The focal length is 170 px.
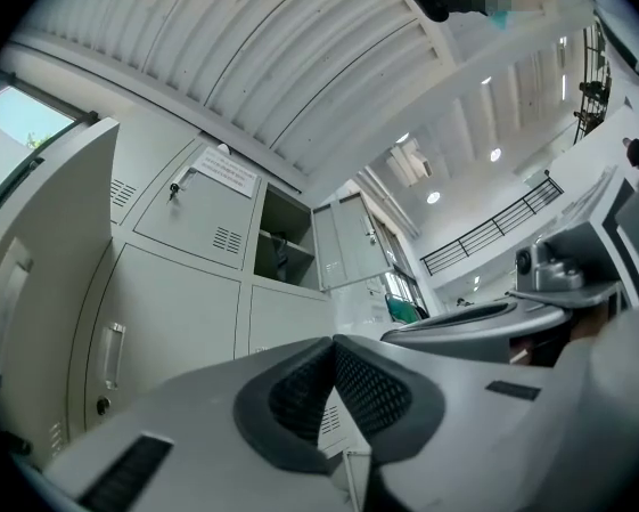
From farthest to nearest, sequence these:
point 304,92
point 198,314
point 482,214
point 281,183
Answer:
point 482,214 → point 281,183 → point 304,92 → point 198,314

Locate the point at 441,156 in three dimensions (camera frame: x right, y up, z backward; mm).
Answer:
(3600, 2938, -3943)

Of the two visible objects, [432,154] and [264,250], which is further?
[432,154]

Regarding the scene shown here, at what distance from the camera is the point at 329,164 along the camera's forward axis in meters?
1.533

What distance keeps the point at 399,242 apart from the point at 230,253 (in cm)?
609.5

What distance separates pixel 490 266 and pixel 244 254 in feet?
23.291

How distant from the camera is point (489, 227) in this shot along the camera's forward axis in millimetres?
4195

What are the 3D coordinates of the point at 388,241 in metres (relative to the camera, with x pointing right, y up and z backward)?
(2.082, 0.437, -4.903)

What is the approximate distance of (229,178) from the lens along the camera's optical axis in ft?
1.661

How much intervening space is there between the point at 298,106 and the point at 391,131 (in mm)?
820

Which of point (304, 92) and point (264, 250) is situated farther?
point (304, 92)

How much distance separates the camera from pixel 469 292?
5.007m

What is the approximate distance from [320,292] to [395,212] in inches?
214.78

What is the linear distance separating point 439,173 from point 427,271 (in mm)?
3420

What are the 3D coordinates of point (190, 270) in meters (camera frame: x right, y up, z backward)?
(-0.268, -0.033, -0.317)

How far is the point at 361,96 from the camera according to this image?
1123 millimetres

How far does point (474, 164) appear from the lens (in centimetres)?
432.6

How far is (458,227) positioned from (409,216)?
181.6 cm

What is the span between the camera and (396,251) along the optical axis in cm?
501.0

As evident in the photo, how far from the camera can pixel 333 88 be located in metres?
1.065

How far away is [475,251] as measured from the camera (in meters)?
4.510

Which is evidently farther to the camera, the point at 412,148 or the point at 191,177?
the point at 412,148

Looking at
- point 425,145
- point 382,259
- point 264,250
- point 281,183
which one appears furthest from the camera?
point 425,145
